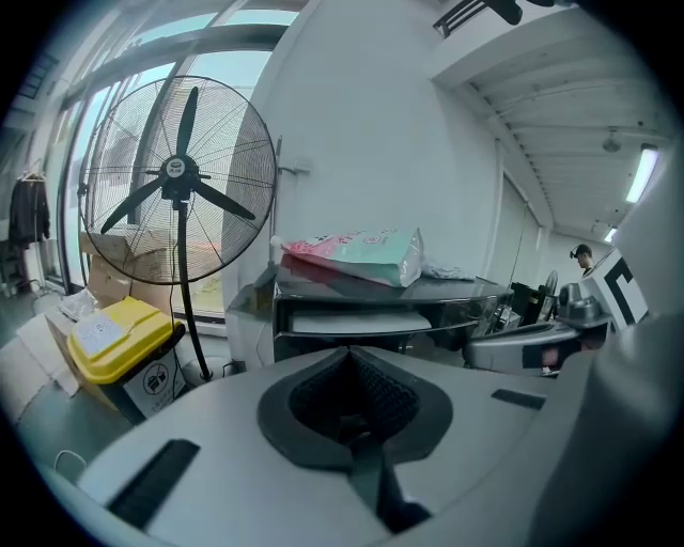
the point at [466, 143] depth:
99.9 cm
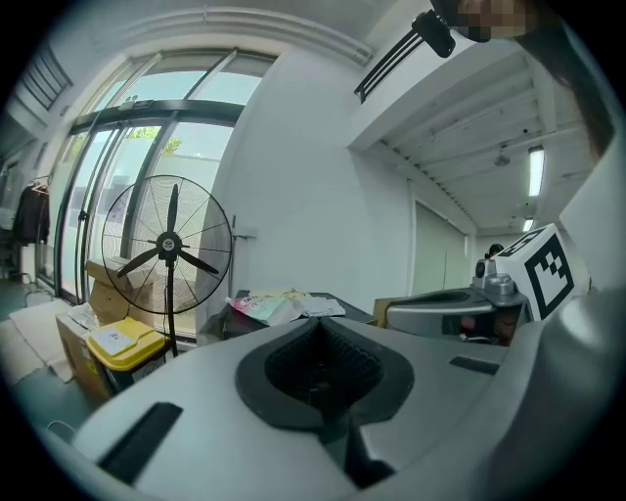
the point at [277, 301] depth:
47.5 cm
